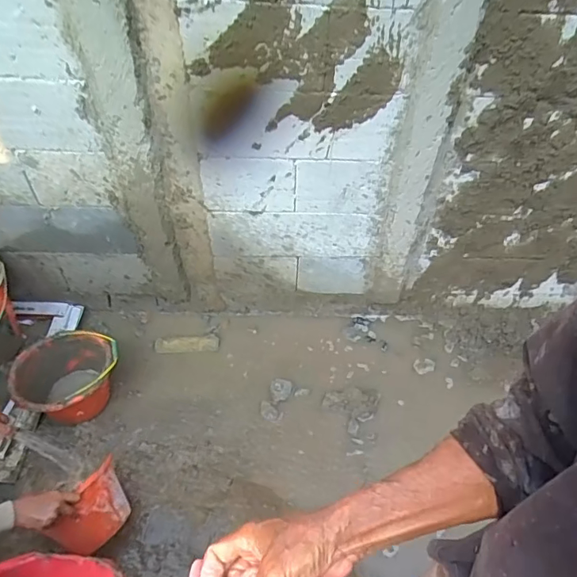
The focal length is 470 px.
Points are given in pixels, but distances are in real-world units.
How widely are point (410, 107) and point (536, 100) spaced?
1.177ft

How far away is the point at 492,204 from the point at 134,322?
1360mm

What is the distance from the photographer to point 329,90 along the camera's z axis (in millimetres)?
1203

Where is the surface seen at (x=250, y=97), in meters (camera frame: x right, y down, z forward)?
(-0.096, -0.496, 1.217)

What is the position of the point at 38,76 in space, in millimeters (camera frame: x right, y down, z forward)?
(-618, -526, 1190)

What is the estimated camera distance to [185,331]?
73.03 inches

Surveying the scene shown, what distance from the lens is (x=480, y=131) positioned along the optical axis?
1.302 metres

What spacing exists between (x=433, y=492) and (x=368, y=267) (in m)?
1.281

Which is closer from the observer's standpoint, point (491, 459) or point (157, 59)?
point (491, 459)

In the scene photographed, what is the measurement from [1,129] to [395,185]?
1.110 metres

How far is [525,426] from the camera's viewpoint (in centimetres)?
40.6

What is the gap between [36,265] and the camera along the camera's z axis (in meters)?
1.657

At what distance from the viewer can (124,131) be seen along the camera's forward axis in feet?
4.194

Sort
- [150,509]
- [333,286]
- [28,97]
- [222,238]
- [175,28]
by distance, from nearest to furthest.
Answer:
[175,28], [28,97], [150,509], [222,238], [333,286]

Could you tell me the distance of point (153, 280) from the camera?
1.713 metres

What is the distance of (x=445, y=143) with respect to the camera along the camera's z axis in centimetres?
132.0

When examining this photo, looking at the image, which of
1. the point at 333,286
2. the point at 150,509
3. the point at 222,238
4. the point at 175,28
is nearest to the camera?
the point at 175,28

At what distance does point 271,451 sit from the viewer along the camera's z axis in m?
1.494

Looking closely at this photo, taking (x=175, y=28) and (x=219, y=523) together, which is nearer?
(x=175, y=28)

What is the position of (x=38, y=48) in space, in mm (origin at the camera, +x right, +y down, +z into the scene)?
(-593, -572, 1143)

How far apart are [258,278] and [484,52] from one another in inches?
39.30

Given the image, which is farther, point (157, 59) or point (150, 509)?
point (150, 509)

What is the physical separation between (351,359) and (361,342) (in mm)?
93
